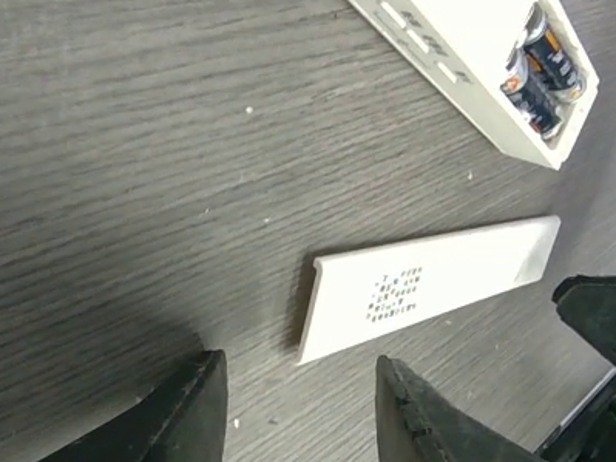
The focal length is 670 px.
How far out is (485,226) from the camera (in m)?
0.231

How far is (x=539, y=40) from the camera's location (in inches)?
6.41

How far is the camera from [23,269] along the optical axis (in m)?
0.108

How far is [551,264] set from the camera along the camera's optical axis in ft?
0.974

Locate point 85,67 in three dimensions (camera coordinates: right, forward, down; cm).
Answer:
(-3.4, 10.5, -2.5)

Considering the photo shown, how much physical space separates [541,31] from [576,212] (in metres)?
0.153

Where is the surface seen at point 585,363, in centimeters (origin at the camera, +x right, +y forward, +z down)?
(17.3, 40.8, 8.3)

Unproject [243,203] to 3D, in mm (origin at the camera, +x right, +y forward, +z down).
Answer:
(-13, 140, -6)

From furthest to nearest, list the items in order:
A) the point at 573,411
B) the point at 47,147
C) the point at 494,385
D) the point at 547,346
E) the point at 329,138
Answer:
1. the point at 573,411
2. the point at 547,346
3. the point at 494,385
4. the point at 329,138
5. the point at 47,147

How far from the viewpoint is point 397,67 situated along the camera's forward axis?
16.3 centimetres

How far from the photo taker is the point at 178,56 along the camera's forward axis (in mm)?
117

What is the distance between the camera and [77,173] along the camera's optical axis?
4.33 inches

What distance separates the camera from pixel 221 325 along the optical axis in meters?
0.148

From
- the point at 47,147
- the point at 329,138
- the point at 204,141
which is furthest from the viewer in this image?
the point at 329,138

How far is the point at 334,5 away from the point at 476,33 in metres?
0.030

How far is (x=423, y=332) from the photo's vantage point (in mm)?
224

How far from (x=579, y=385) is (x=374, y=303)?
0.296 meters

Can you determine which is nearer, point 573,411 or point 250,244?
point 250,244

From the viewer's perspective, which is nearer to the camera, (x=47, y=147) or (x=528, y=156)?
(x=47, y=147)

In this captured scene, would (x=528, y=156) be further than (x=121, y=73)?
Yes

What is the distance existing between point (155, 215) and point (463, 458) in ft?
0.231

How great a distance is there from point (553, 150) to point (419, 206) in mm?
42

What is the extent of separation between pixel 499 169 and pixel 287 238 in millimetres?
99
